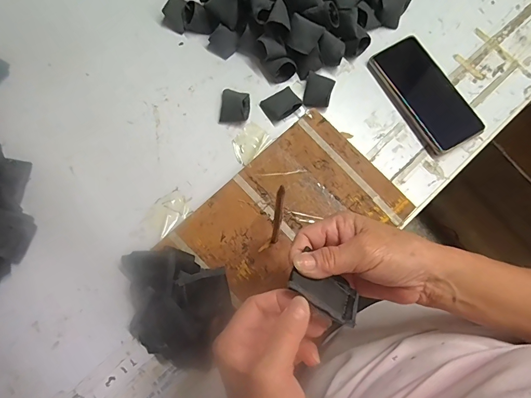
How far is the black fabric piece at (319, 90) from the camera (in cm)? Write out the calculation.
Edges: (321, 75), (311, 107)
Physical size across the line of sight ≈ 4.4 cm
Apparent size = √((321 - 311)² + (107 - 75)²) = 34 px
Focal length ≈ 350 px
Distance = focal length × physical size / apparent size = 350 × 4.4 / 34 = 45.3 cm
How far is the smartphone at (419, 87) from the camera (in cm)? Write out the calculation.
Edges: (386, 48), (461, 144)
Physical size across the line of sight ≈ 16.1 cm
Apparent size = √((461 - 386)² + (144 - 48)²) = 122 px
Distance = focal length × physical size / apparent size = 350 × 16.1 / 122 = 46.2 cm
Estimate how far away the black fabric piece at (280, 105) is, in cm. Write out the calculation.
Edges: (265, 114), (296, 95)
Physical size across the line of sight ≈ 4.7 cm
Apparent size = √((296 - 265)² + (114 - 95)²) = 36 px
Distance = focal length × physical size / apparent size = 350 × 4.7 / 36 = 45.7 cm
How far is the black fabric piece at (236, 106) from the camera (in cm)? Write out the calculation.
Edges: (229, 88), (229, 124)
Physical size across the line of sight ≈ 4.5 cm
Apparent size = 124 - 88 = 36 px
Distance = focal length × physical size / apparent size = 350 × 4.5 / 36 = 43.8 cm
